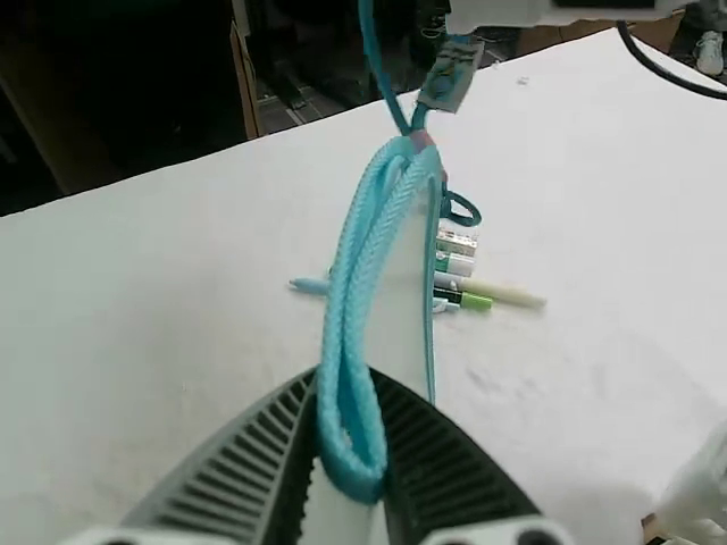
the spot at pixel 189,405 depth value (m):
0.367
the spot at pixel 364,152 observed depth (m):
0.570
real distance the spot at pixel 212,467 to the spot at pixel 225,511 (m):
0.011
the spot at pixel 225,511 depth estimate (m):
0.085
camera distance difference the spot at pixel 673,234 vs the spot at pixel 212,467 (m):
0.388
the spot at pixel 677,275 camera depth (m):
0.449
